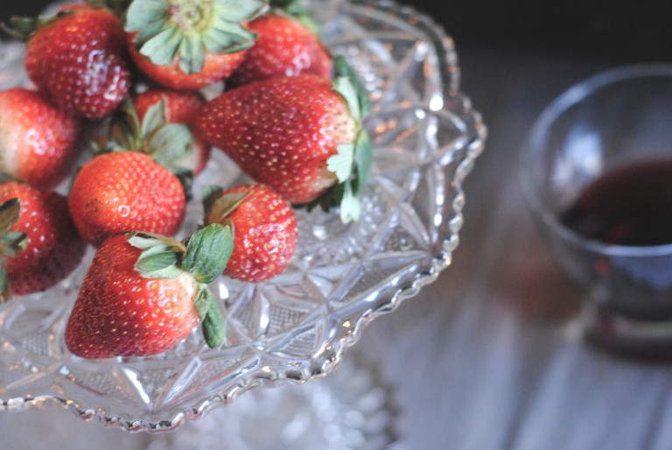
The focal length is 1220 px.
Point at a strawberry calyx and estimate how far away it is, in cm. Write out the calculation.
Position in the image: (349, 152)
Endpoints: (344, 58), (344, 222)
Apparent size = 222 - 58 = 164 px
Physical size ≈ 4.3 cm
Depth = focal length × physical size / apparent size = 1220 × 4.3 / 164 = 32.0 cm
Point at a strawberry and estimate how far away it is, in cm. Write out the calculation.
Position in the image: (297, 137)
Endpoints: (206, 103), (369, 161)
Apparent size = √((369 - 206)² + (161 - 103)²) = 173 px
Physical size ≈ 4.5 cm
Depth = focal length × physical size / apparent size = 1220 × 4.5 / 173 = 31.7 cm
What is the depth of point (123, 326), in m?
0.295
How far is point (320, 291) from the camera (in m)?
0.320
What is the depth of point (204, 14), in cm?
31.5
